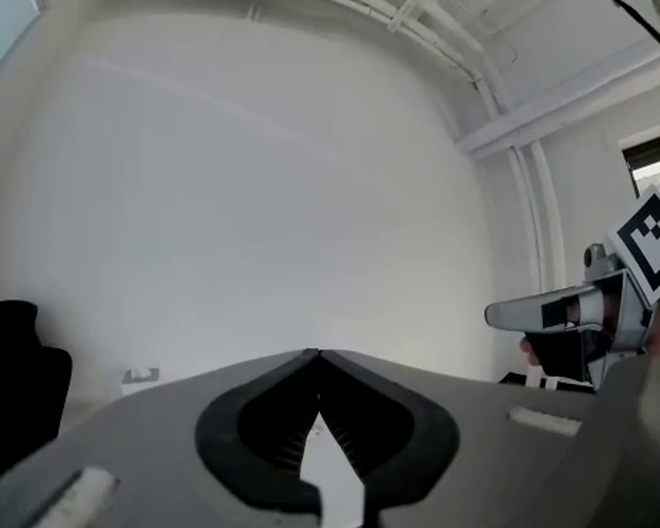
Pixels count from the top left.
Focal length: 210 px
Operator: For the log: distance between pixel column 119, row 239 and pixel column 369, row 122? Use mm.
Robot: 1283
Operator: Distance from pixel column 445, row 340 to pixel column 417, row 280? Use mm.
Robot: 416
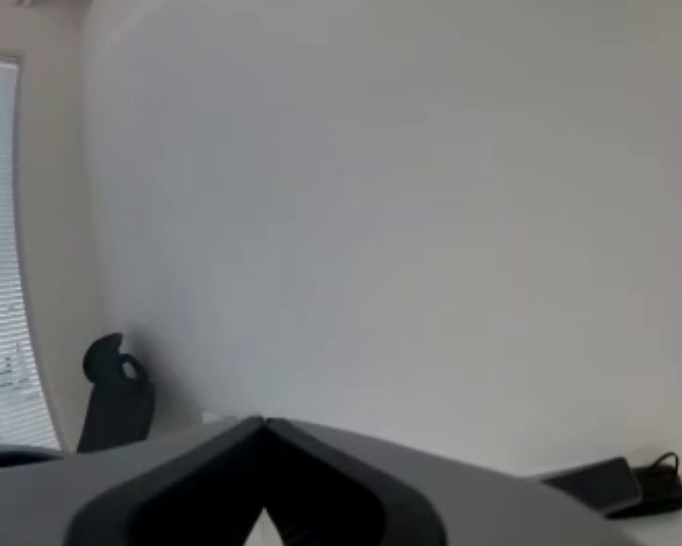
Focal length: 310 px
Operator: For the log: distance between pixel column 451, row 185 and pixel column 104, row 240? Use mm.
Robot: 1118
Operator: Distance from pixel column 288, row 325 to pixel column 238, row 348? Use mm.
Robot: 148
